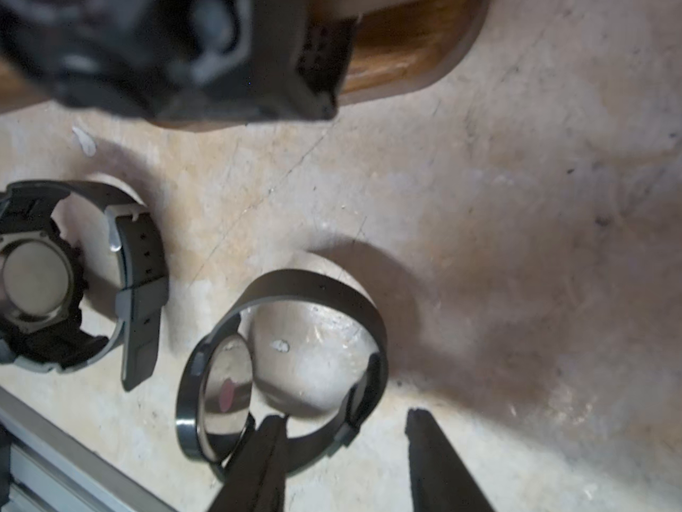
(1) The slim watch seen at (x=310, y=290): more than 20 centimetres from the lens or not? (yes/no)
Solution: No.
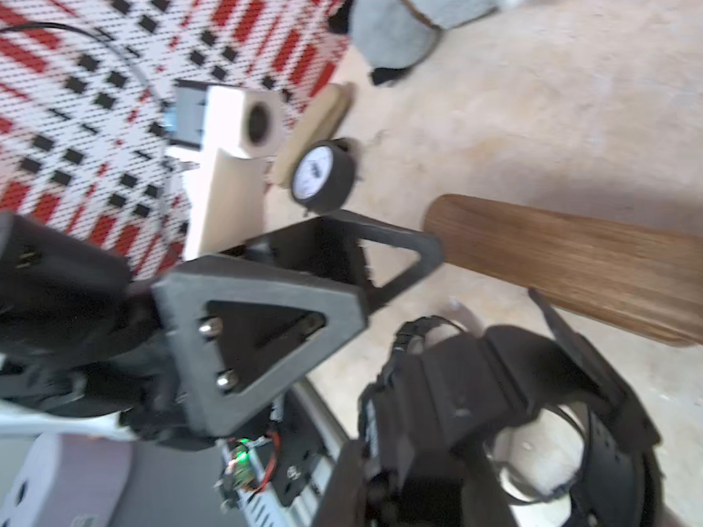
(2) The spot at pixel (x=486, y=139): more than 20 centimetres from the lens or not? (yes/no)
Solution: Yes.
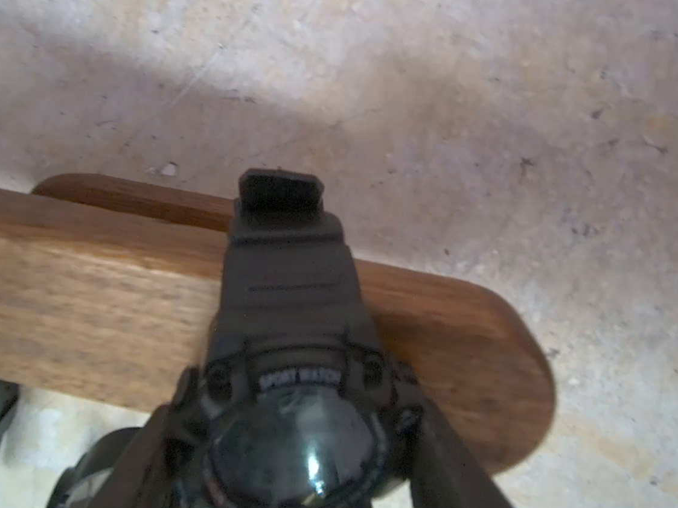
(3) The spot at pixel (x=99, y=295): more than 20 centimetres from the lens or not? (yes/no)
Solution: No.
